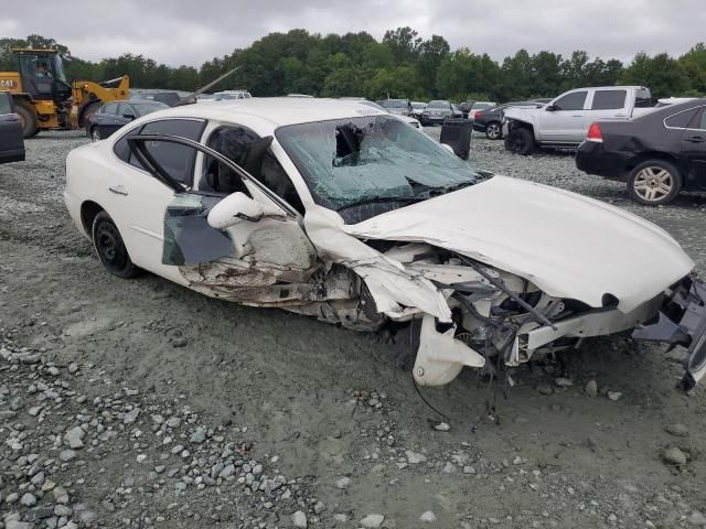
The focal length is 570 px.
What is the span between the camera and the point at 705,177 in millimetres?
7375

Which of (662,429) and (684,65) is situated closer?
(662,429)

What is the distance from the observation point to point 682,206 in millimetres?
8047

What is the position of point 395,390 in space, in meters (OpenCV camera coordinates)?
(0.25, 0.73, 3.31)

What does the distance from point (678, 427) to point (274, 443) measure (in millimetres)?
2080

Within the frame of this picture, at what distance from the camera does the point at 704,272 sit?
16.5 ft

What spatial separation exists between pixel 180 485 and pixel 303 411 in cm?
77

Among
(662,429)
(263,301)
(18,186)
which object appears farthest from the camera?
(18,186)

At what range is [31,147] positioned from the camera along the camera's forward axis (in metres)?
15.3

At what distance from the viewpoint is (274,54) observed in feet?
261

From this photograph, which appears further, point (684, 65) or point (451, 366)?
point (684, 65)

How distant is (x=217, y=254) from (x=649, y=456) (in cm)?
262

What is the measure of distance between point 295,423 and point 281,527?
0.71m

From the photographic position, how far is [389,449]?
2848 mm

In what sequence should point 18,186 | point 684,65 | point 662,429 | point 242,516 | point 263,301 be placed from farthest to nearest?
point 684,65, point 18,186, point 263,301, point 662,429, point 242,516

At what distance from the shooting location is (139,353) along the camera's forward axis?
3719 mm

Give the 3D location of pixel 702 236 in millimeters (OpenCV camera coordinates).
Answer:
(3924, -316, 6414)

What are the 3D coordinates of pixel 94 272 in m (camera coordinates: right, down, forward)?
(-2.29, 0.07, 5.06)

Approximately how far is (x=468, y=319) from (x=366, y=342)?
1.02 m

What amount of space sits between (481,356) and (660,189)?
250 inches

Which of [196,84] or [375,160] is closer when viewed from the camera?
[375,160]

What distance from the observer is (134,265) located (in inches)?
186

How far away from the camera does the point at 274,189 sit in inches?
141
